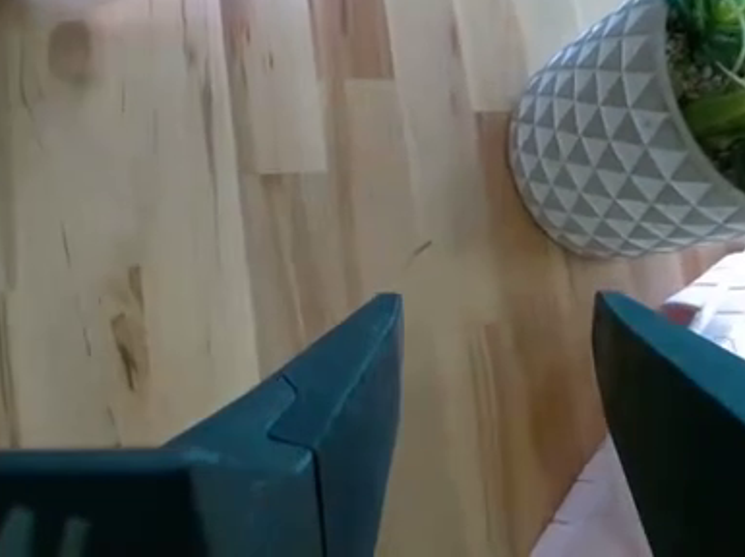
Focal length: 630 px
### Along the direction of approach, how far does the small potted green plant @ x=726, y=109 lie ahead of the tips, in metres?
0.160 metres.

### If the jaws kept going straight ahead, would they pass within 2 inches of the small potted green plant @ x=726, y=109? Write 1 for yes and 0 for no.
0

